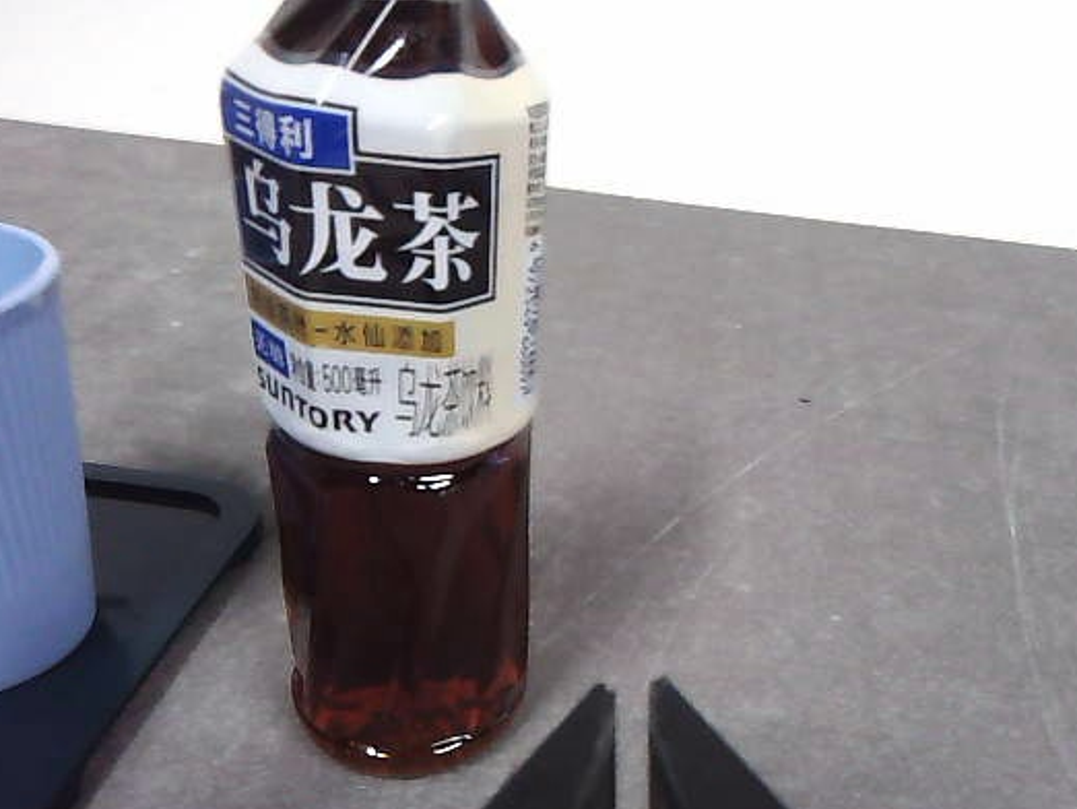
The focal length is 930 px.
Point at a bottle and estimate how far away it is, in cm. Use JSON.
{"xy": [386, 120], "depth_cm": 15.4}
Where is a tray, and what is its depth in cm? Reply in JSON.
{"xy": [166, 533], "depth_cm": 30.8}
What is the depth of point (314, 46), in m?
0.154
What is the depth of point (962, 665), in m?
0.300
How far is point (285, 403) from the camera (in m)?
0.187
